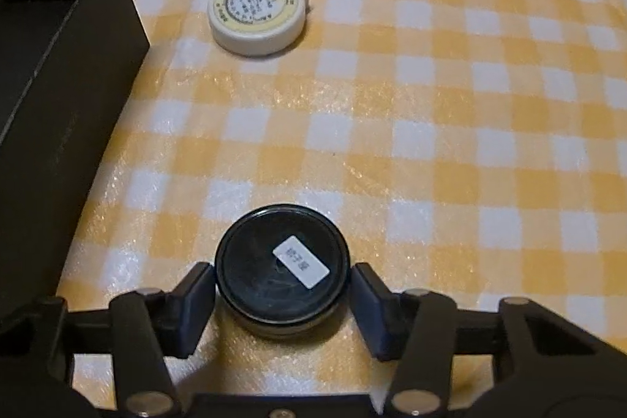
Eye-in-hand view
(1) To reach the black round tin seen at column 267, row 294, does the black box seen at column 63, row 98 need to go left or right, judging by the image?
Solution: right
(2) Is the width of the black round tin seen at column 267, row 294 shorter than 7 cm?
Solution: yep
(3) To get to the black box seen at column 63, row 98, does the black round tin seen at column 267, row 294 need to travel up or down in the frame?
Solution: up
